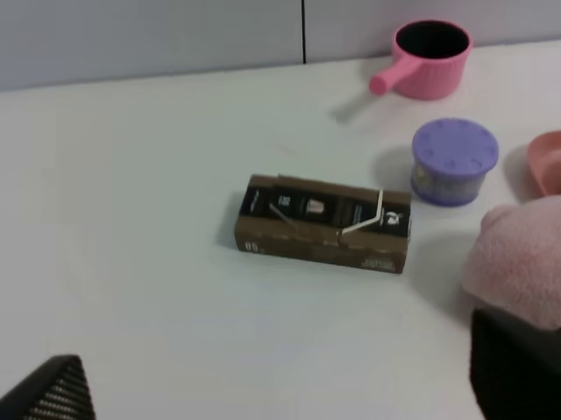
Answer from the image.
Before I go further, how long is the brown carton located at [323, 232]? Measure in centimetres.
About 15.5 centimetres
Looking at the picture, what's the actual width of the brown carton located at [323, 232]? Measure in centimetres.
About 7.7 centimetres
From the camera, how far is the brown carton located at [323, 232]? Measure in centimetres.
About 47.3 centimetres
